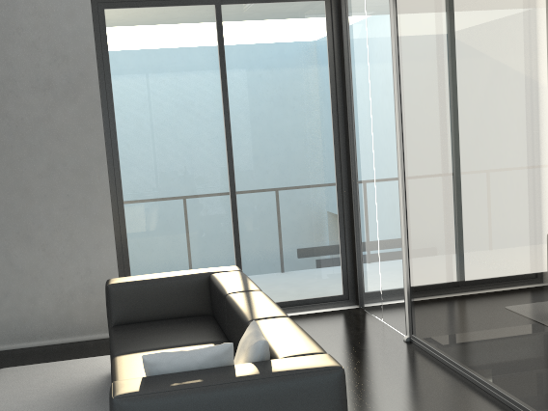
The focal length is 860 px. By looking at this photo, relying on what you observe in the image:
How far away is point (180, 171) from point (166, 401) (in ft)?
13.2

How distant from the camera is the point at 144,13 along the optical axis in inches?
272

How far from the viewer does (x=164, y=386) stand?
3.24 m

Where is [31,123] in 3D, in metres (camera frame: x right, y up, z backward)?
(-1.87, 0.63, -6.71)

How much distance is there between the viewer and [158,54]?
274 inches

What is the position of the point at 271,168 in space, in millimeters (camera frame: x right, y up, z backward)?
(-19, 310, -7235)

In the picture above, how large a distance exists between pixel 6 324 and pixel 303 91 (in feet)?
10.1

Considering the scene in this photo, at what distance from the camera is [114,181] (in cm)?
696

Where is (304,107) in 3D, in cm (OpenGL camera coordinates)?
(26, 82, -725)

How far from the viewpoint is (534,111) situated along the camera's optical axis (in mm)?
4107

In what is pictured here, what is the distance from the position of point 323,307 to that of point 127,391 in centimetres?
429

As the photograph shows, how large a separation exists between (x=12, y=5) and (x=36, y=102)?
0.74 m

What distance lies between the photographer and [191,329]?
17.4ft

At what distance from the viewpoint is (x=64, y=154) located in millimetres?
6773

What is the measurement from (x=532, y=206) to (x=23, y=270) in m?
4.18

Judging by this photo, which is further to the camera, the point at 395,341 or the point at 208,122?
the point at 208,122

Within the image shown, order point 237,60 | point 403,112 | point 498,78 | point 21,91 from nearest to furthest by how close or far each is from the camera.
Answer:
1. point 498,78
2. point 403,112
3. point 21,91
4. point 237,60

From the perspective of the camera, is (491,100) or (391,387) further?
(391,387)

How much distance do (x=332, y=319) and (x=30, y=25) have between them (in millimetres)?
3295

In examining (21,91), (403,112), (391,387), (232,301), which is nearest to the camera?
(232,301)

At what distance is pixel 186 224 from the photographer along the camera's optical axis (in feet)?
23.3

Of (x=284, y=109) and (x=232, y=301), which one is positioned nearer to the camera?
(x=232, y=301)

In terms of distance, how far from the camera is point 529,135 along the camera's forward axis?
417 centimetres
